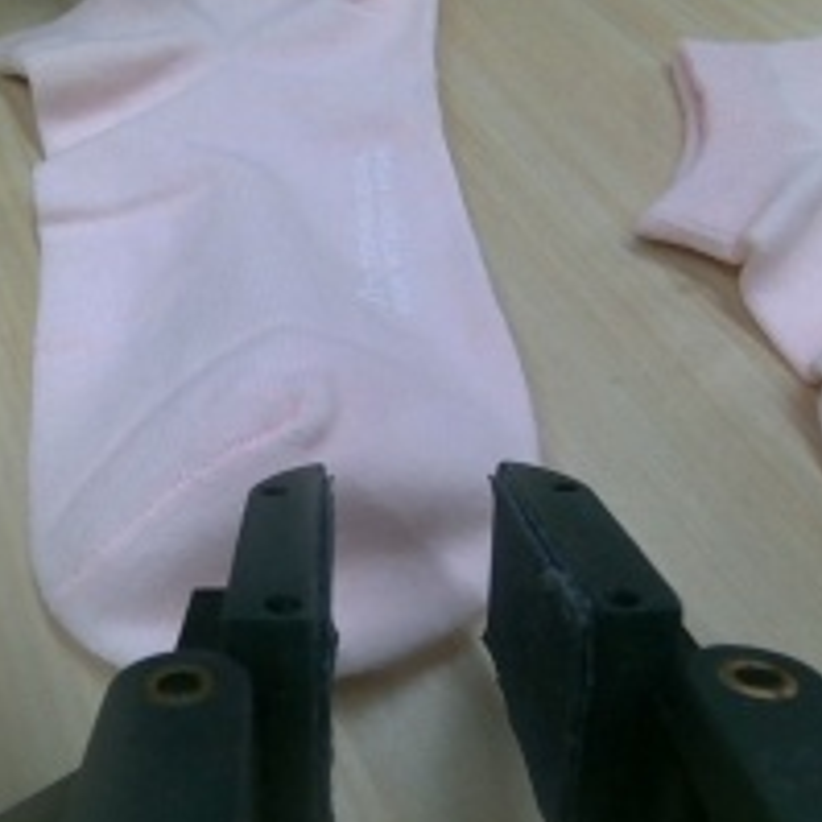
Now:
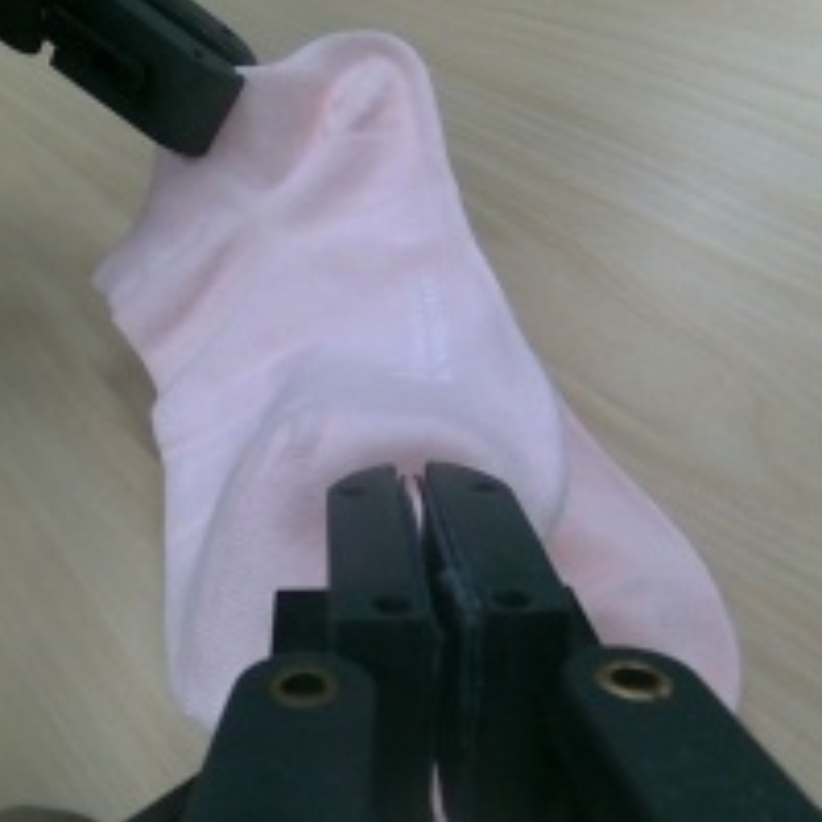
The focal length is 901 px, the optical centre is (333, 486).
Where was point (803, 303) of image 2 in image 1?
out of view
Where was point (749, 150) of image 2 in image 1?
out of view
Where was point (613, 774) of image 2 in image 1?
on the gripper
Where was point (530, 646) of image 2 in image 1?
on the gripper
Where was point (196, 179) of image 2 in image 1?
out of view
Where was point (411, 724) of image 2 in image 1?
on the gripper
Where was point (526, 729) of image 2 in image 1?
on the gripper
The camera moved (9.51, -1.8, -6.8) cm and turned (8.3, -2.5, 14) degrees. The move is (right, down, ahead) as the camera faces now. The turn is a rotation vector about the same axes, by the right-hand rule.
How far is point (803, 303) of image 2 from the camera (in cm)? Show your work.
Same point in image 1: out of view, so can't triangulate
Estimated depth ≈ 22.1 cm
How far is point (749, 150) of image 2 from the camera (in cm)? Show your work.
Same point in image 1: out of view, so can't triangulate
Estimated depth ≈ 26.5 cm
